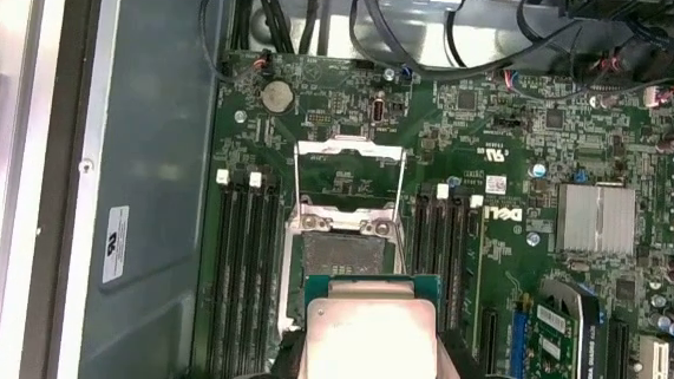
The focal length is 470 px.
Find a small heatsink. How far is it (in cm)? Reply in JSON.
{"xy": [595, 216], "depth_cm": 28.9}
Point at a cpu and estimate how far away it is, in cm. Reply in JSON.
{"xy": [370, 358], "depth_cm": 15.1}
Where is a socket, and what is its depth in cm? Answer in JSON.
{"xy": [341, 252], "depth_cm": 29.5}
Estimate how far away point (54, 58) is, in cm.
32.8
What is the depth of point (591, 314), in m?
0.230
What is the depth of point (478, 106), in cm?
30.5
